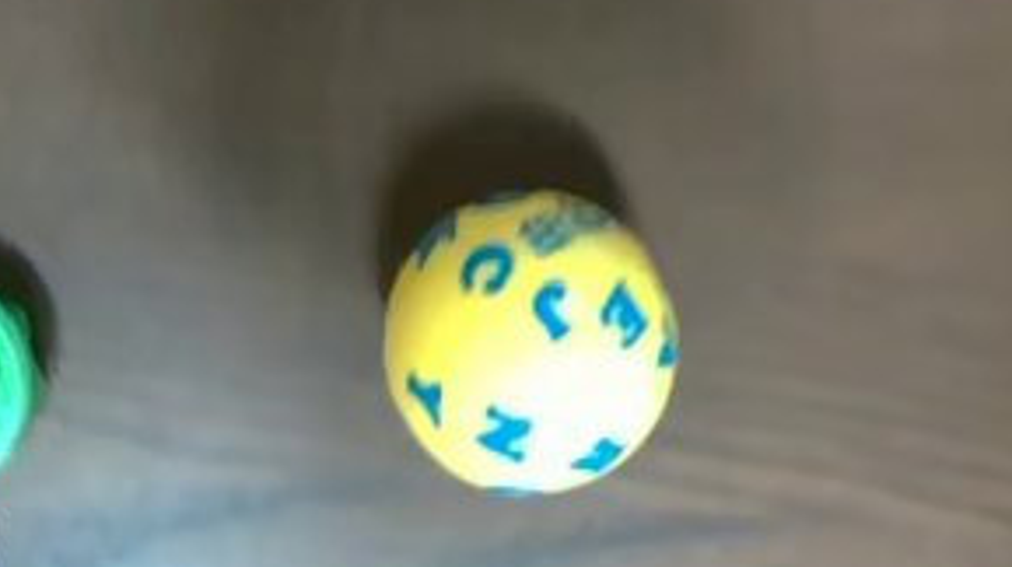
For the yellow ball, the width is 6.2 cm.
